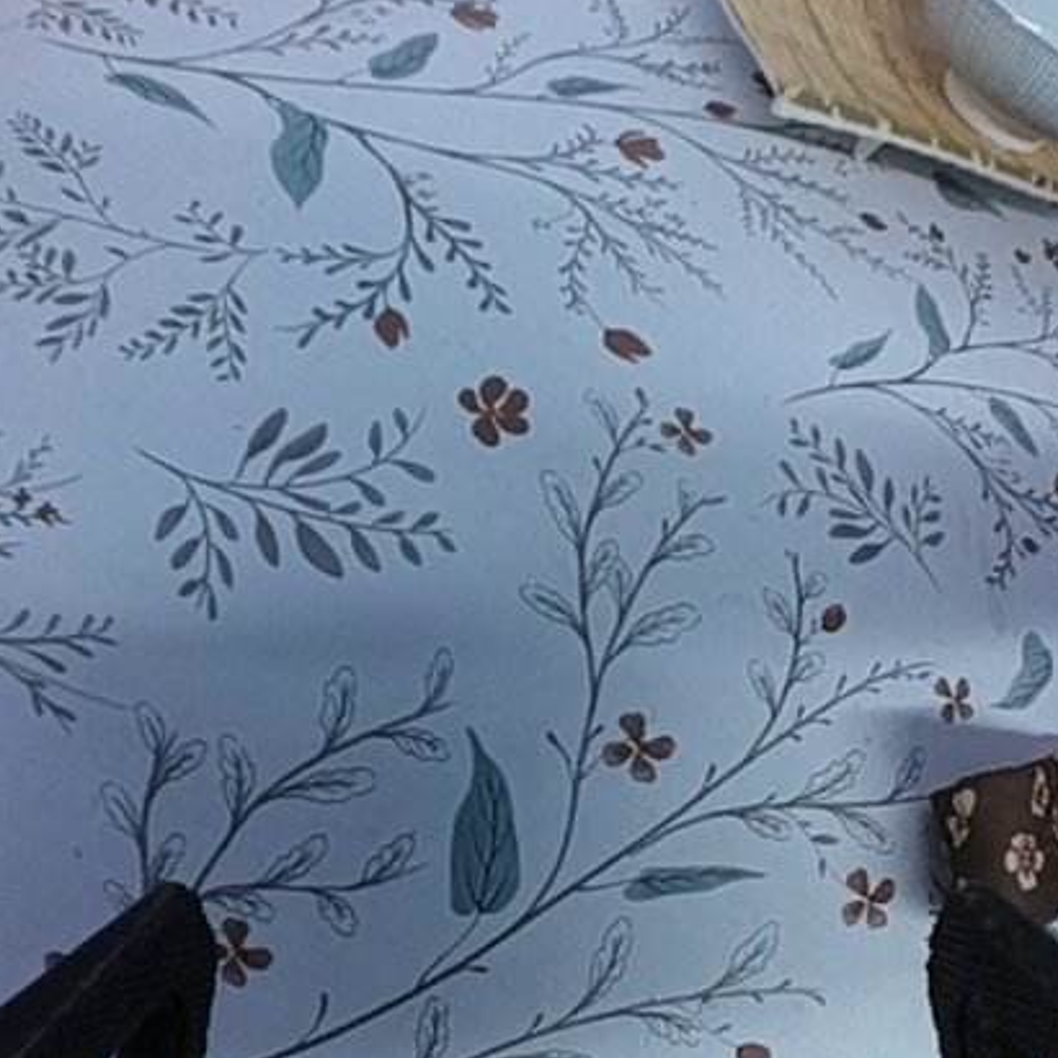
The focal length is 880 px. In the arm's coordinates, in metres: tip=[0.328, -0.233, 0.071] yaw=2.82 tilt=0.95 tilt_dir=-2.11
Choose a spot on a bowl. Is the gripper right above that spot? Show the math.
Bowl: pixel (1046, 60)
Where the gripper would land: (473, 931)
Offset right in the image ≈ 0.161 m
Offset up in the image ≈ 0.239 m
Image right, in the arm's axes = (cos(yaw), sin(yaw)) = (cos(2.82), sin(2.82)) = (-0.949, 0.316)
Image up, in the arm's axes = (-sin(yaw), cos(yaw)) = (-0.316, -0.949)
Move = offset right × image right + offset up × image up = 0.161 × (-0.949, 0.316) + 0.239 × (-0.316, -0.949) = (-0.228, -0.176) m
New position = tip + move = (0.328, -0.233) + (-0.228, -0.176) = (0.100, -0.409) m
Length of the move = √((-0.228)² + (-0.176)²) = 0.288 m
Lined up (within 0.02 m)? 0.288 ≥ 0.02, so no
